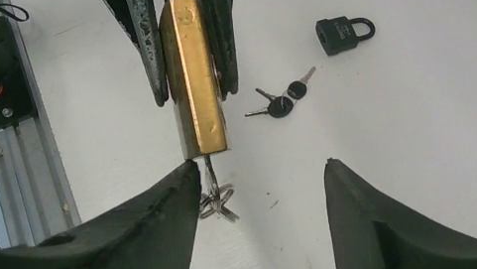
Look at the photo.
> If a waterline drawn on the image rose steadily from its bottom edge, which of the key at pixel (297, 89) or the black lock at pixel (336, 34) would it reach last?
The black lock
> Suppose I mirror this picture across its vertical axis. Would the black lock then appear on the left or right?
Left
